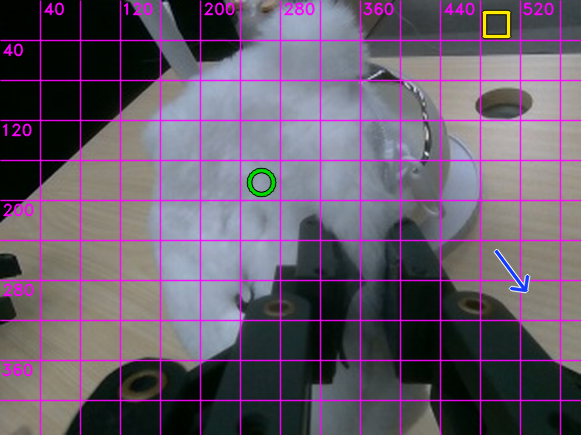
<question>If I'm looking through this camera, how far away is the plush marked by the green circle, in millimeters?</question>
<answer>Roughly 121 millimeters.</answer>
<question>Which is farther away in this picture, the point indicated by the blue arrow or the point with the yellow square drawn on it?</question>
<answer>The point with the yellow square drawn on it is further.</answer>
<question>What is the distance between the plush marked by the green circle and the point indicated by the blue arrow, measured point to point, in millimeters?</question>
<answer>It comes to 210 millimeters.</answer>
